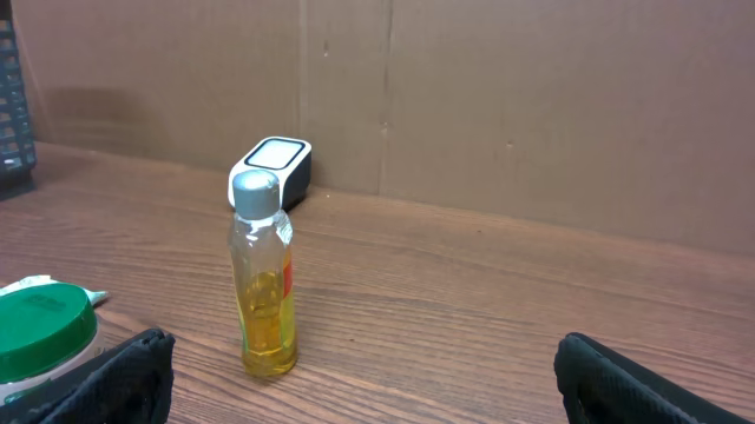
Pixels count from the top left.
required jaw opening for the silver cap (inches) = 1.2
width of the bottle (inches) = 1.6
